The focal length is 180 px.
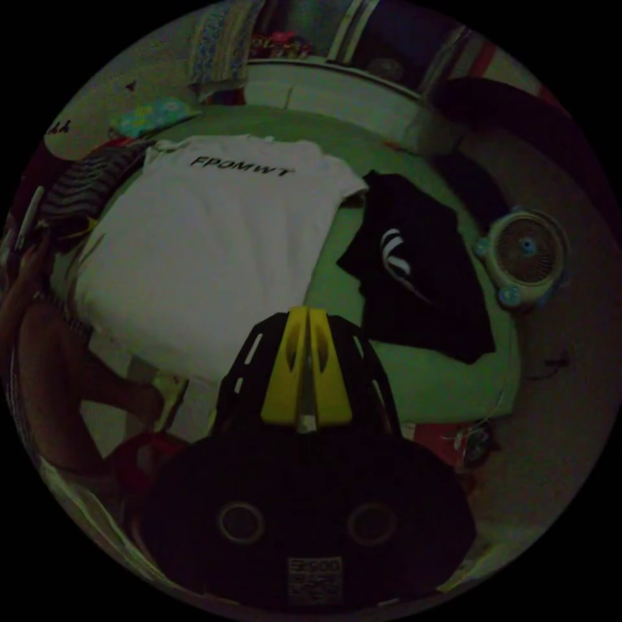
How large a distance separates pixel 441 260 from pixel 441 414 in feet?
0.978

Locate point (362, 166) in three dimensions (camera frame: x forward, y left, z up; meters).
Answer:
(0.507, -0.173, 0.527)

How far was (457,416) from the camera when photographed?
0.287 m

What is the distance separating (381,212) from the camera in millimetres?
311

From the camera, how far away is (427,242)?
262 mm

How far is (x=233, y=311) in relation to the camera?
0.794ft

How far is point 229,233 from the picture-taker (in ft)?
0.921

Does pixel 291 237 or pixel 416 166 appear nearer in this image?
pixel 291 237

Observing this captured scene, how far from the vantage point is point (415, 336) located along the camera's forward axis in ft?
0.917

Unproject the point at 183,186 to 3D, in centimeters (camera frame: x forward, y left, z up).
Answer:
(31.4, 32.1, 31.9)

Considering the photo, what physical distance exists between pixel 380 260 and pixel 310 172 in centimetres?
32.1

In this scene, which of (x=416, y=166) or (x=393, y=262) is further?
(x=416, y=166)

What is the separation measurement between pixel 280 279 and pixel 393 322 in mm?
191

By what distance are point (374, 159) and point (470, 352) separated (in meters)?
0.793

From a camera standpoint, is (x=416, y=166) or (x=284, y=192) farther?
(x=416, y=166)

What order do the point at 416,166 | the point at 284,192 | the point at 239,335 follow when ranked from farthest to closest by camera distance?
1. the point at 416,166
2. the point at 284,192
3. the point at 239,335

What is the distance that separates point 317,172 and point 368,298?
0.365 meters

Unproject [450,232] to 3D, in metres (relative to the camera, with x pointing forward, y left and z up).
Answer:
(0.339, -0.330, 0.199)

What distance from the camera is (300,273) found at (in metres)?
0.278

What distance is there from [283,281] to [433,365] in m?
0.302

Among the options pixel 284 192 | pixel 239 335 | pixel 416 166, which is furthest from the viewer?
pixel 416 166

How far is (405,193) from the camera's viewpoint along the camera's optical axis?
0.988ft

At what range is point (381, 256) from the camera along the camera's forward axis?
0.284 m
